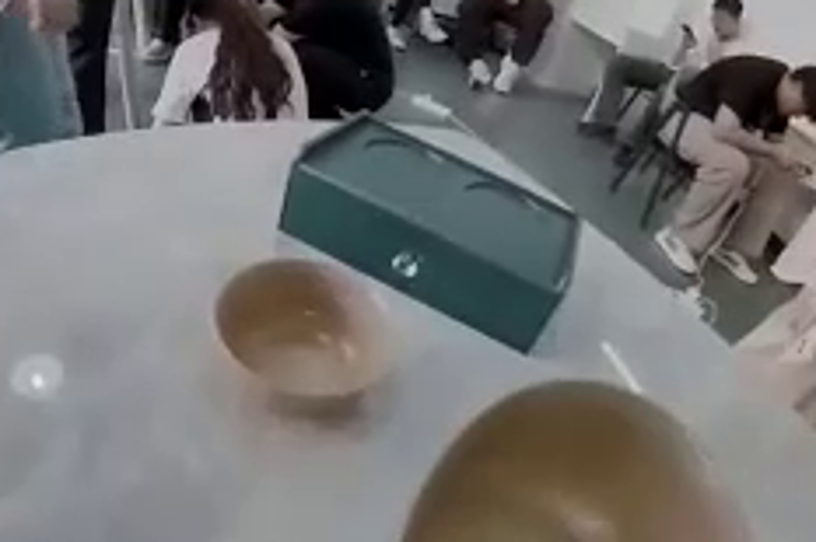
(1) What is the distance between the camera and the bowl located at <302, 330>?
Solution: Approximately 38.2 cm.
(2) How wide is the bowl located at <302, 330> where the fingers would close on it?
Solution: Approximately 11.8 cm.
